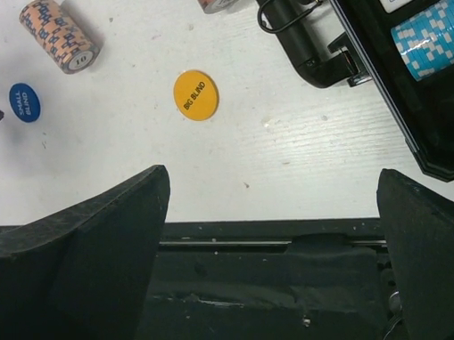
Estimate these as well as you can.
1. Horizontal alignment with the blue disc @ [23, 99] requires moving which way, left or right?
left
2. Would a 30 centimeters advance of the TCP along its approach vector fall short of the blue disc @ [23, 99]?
No.
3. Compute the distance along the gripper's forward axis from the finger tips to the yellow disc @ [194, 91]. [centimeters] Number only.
17.7
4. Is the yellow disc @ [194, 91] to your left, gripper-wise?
Yes.
